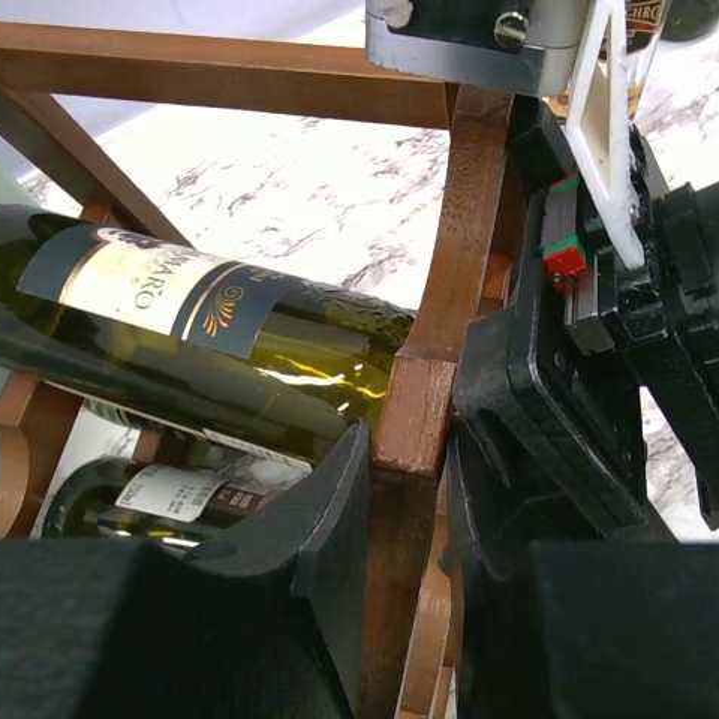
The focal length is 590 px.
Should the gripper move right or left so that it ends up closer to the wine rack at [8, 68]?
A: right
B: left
B
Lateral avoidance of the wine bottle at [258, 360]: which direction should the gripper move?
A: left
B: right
B
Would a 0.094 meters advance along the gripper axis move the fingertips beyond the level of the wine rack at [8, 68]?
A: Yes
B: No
B
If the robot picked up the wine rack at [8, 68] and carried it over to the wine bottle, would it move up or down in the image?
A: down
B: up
A
